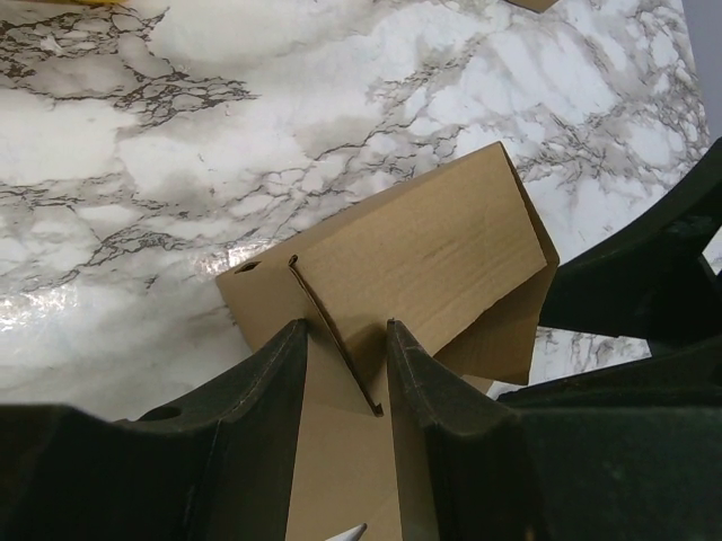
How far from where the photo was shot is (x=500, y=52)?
34.5 centimetres

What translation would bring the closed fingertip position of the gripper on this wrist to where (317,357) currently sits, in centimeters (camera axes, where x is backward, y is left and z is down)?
(-1.3, 1.1, 1.1)

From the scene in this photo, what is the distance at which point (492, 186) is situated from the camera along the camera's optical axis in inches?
6.96

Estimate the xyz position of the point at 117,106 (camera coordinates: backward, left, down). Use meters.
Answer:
(-0.206, 0.116, -0.080)

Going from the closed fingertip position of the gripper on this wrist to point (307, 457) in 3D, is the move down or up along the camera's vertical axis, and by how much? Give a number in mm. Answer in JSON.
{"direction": "down", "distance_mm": 77}

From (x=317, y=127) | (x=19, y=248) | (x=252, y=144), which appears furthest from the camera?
(x=317, y=127)

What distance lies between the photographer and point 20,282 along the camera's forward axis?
181 mm

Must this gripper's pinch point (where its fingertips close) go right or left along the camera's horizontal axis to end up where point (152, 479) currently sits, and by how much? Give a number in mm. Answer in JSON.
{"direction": "left", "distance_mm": 17}

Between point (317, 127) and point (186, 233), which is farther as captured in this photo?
point (317, 127)

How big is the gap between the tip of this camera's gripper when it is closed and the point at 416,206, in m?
0.051

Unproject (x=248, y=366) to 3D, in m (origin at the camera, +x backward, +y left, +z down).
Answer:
(-0.102, 0.027, 0.021)

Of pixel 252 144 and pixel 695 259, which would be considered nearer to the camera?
pixel 695 259

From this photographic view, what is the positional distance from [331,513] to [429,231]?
16.9 centimetres

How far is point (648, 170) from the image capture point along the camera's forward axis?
17.37 inches

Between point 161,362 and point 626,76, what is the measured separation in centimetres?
49.1

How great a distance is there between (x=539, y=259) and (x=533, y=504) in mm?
174

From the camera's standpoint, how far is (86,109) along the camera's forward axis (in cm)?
19.9

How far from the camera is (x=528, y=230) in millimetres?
187

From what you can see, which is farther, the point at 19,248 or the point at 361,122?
the point at 361,122

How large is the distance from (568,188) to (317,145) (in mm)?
231

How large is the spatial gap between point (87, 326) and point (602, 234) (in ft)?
1.291

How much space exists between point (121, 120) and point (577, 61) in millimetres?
382

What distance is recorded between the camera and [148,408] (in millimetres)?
200

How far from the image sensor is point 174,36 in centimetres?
22.1

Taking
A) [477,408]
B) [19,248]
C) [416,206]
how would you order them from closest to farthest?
[477,408] < [416,206] < [19,248]

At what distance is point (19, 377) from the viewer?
17.8cm

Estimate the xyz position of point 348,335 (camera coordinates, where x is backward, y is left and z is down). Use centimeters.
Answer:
(-14.2, 0.5, 1.9)
